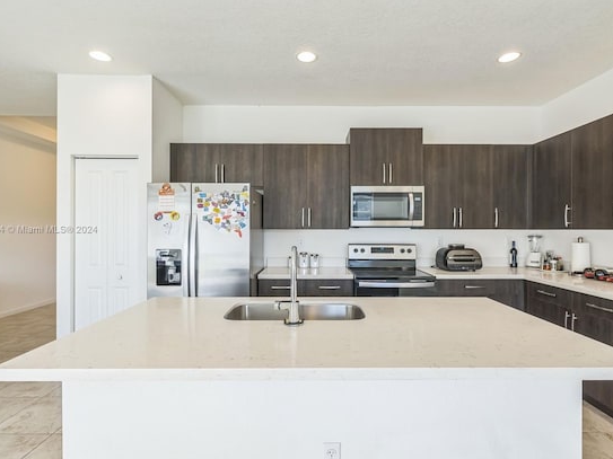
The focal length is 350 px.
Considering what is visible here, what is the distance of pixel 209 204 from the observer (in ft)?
9.68

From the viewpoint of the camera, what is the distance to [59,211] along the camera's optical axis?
3165mm

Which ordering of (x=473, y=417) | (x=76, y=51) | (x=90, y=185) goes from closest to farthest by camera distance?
(x=473, y=417), (x=76, y=51), (x=90, y=185)

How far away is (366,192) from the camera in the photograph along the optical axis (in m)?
3.48

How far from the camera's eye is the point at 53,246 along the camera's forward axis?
6165 millimetres

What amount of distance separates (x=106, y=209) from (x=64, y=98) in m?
1.02

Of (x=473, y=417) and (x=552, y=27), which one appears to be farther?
(x=552, y=27)

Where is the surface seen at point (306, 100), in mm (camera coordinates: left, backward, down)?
(-3, -3739, -1359)

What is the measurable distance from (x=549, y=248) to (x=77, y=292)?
15.3 feet

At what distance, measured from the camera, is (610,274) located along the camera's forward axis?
271 centimetres

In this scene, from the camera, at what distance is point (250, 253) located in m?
3.01

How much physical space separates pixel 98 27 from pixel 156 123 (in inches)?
37.6

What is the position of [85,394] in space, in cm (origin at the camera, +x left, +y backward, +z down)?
(80, -130, 60)

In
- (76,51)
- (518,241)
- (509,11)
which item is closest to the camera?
(509,11)

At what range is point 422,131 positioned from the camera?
3662 millimetres

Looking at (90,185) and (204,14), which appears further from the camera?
(90,185)

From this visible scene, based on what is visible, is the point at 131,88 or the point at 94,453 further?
the point at 131,88

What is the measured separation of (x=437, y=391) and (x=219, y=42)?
8.41 feet

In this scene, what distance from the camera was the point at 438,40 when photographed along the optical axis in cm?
248

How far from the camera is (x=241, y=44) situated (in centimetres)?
258

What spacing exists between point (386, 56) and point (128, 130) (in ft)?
7.50

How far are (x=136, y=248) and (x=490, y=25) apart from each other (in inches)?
128

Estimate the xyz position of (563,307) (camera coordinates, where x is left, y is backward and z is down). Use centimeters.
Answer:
(-199, -269, 60)
